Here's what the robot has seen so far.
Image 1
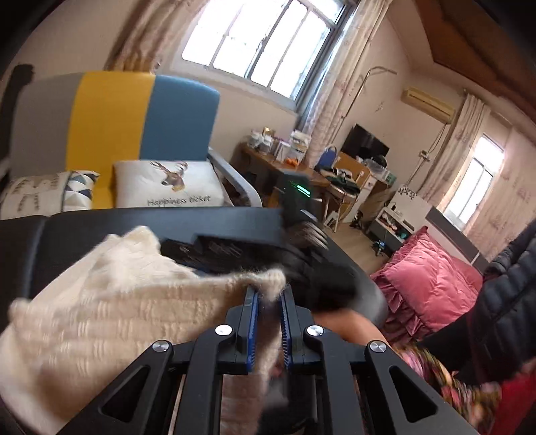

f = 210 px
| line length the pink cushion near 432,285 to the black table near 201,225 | 1171 millimeters |
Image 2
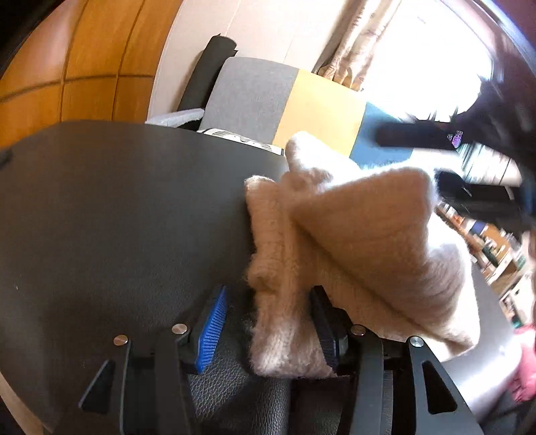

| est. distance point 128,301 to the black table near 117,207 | 124 millimeters |
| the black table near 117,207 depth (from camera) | 187 millimeters |
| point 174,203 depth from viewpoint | 222 millimeters |
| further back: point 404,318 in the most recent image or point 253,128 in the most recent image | Point 253,128 in the most recent image |
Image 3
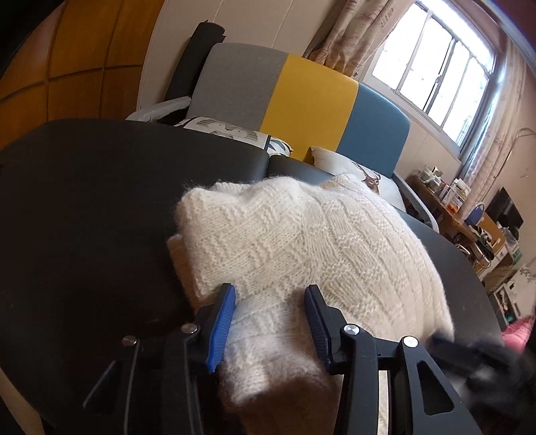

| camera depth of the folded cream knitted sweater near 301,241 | 149 millimeters |
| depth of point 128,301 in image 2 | 119 millimeters |
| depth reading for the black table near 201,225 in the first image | 539 millimeters |
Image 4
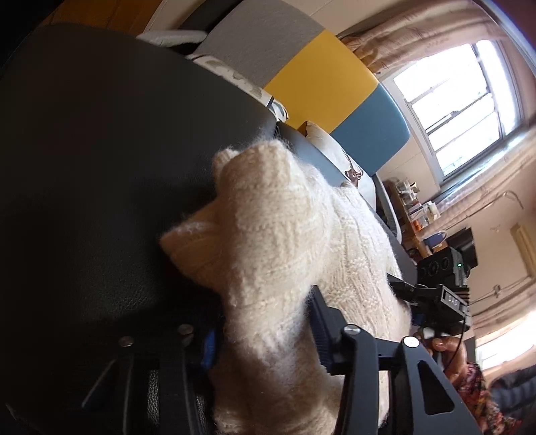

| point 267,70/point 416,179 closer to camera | Point 267,70 |
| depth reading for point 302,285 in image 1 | 152 millimeters |
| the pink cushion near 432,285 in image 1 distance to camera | 843 millimeters |
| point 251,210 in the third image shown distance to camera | 149 millimeters |
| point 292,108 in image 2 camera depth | 868 millimeters |
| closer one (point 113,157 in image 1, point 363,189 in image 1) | Point 113,157 in image 1 |
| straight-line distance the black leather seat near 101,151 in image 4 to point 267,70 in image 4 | 873 millimeters |
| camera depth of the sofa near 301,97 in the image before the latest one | 815 millimeters |
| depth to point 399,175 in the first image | 2414 millimeters |
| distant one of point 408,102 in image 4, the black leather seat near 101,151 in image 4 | Point 408,102 in image 4 |
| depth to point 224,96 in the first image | 1128 millimeters |
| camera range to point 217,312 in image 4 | 91 millimeters |
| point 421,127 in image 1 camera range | 2011 millimeters |
